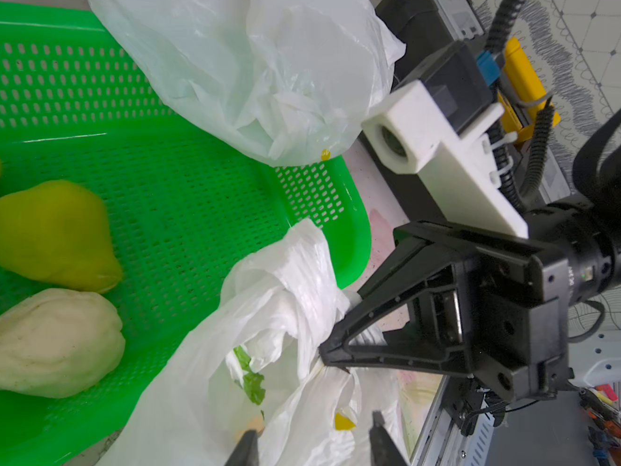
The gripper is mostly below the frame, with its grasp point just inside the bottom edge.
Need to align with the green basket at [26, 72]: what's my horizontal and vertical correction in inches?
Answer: Correction is 8.5 inches left and 4.1 inches up.
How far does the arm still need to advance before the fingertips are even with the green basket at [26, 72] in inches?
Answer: About 8.3 inches.
